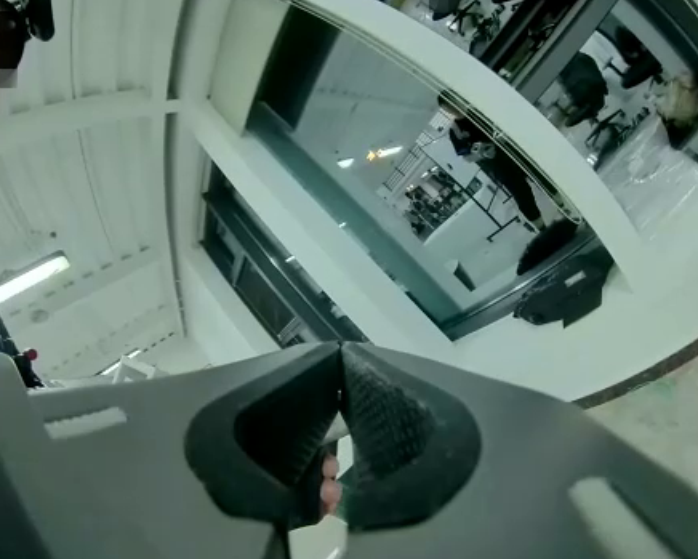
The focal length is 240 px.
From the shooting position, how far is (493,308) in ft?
3.362

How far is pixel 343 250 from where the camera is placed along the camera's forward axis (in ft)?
3.517

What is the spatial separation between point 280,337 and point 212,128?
1.867m

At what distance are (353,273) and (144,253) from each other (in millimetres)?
2482

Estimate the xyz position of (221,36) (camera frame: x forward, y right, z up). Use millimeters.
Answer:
(809, -719, 1282)

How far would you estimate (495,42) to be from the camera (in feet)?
2.547

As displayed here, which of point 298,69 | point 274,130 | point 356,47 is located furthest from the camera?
point 356,47

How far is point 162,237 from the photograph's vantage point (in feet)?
6.664

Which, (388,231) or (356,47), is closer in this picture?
(388,231)

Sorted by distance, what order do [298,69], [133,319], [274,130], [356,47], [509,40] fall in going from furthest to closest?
[133,319], [356,47], [274,130], [298,69], [509,40]

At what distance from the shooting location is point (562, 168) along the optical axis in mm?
407

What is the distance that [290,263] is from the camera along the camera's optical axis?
6.177 feet

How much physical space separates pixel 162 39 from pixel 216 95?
17.85 inches

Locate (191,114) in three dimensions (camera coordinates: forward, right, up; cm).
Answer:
(110.0, -98.5, 96.2)

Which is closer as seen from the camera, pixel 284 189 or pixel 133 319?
pixel 284 189

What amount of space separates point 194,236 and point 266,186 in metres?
1.714

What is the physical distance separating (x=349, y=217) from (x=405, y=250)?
0.378 meters

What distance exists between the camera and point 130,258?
2.058 meters

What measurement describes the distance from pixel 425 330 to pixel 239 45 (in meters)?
1.675

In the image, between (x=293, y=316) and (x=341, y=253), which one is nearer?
(x=341, y=253)

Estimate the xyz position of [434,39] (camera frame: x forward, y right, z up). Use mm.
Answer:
(383, 212, 562)

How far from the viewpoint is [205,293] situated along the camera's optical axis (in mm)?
2328

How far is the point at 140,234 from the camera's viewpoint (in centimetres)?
193.8
